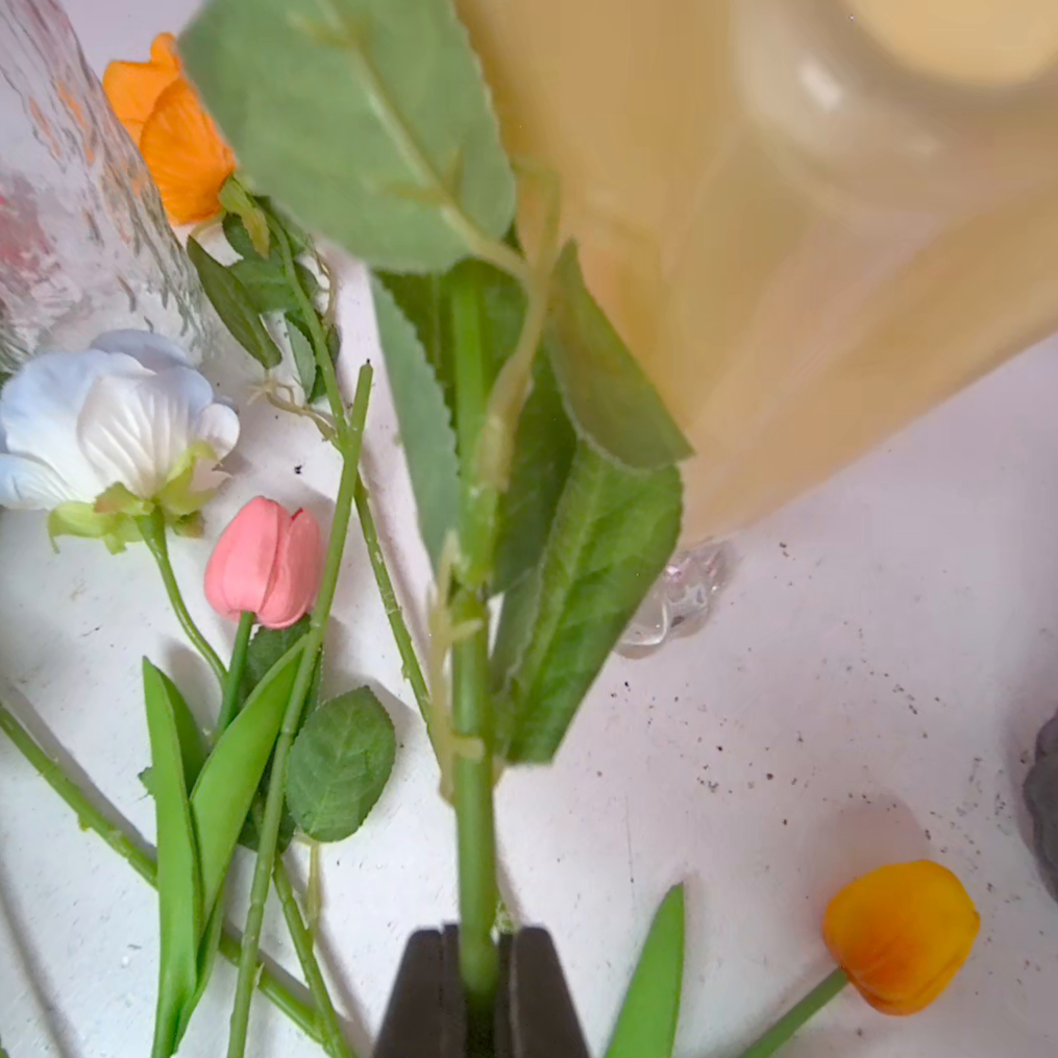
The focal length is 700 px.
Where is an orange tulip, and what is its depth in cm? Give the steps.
Pixel: (899, 930)
Endpoints: (845, 973), (967, 892)
Size in pixels = sqrt((967 - 845)^2 + (973 - 892)^2) = 146 px
True size ≈ 4.3 cm
Depth = focal length * true size / size in pixels = 700 * 4.3 / 146 = 20.6 cm
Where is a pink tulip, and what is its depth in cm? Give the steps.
Pixel: (267, 561)
Endpoints: (253, 612), (281, 506)
Size in pixels = sqrt((281 - 253)^2 + (612 - 506)^2) = 110 px
True size ≈ 3.6 cm
Depth = focal length * true size / size in pixels = 700 * 3.6 / 110 = 22.9 cm
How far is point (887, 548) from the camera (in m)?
0.284
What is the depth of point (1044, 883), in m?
0.241
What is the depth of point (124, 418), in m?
0.231
